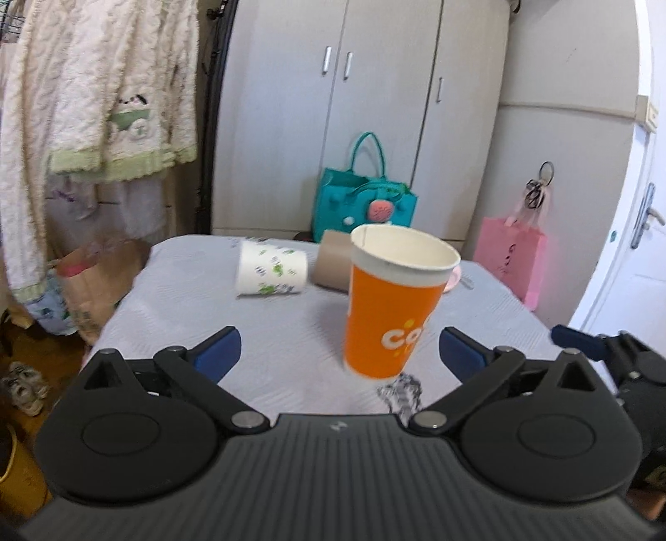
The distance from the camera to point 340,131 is 0.973 m.
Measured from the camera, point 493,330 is 0.392 m away.
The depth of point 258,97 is 0.856 m.
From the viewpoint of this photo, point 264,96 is 0.859 m away.
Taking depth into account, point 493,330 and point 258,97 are 0.893 m apart.
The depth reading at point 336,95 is 0.915 m.
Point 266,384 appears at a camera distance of 0.250 m.
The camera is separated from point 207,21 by 0.898 m.
